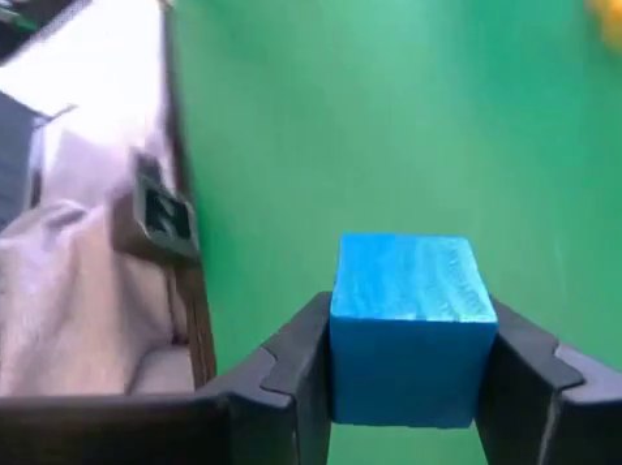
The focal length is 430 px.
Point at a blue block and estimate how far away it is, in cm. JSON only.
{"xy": [412, 313], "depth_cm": 7.7}
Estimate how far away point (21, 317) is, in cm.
30.6
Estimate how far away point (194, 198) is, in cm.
31.5
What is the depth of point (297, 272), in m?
0.254
